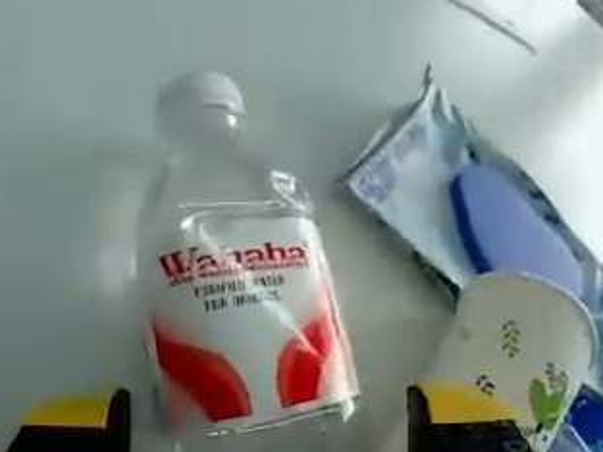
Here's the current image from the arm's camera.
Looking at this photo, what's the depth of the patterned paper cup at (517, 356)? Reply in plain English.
The distance between the lens and the patterned paper cup at (517, 356) is 12.2 cm.
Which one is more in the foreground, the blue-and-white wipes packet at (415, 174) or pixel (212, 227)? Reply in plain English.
Checking the blue-and-white wipes packet at (415, 174) against pixel (212, 227), the one with less depth is pixel (212, 227).
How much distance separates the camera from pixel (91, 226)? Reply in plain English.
Pixel (91, 226) sits 13.9 cm from the camera.
